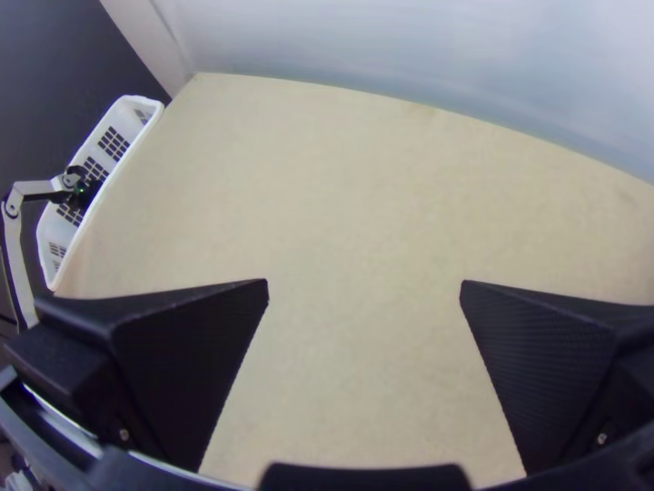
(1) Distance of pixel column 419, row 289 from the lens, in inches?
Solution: 12
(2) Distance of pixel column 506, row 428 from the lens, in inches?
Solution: 9
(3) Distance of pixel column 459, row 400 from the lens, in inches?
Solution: 10
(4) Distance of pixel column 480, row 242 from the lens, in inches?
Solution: 12
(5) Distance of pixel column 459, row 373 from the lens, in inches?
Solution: 10
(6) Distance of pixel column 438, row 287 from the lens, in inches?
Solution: 12
